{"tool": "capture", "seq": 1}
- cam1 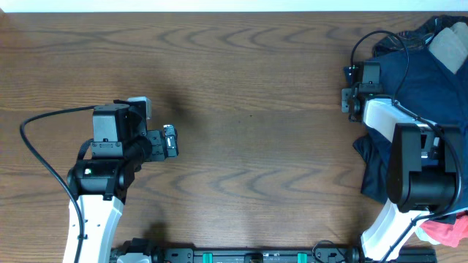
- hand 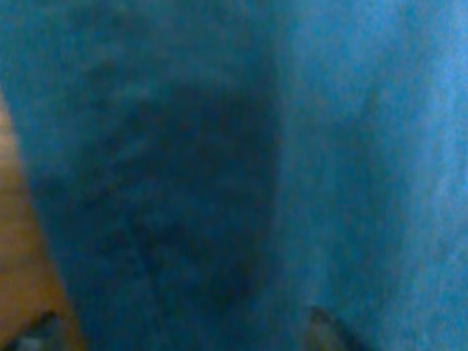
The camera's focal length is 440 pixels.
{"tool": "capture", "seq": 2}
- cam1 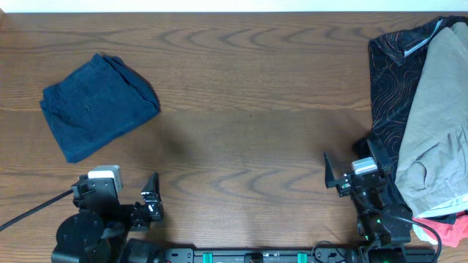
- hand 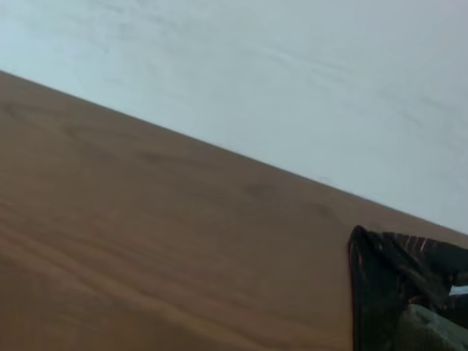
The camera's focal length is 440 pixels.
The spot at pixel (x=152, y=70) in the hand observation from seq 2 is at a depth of 0.587 m.
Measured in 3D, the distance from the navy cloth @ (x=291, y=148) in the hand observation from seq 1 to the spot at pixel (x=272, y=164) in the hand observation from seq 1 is 0.008 m.
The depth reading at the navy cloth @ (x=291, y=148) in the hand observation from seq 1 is 0.131 m.
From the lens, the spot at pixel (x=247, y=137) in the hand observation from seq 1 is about 0.124 m away.
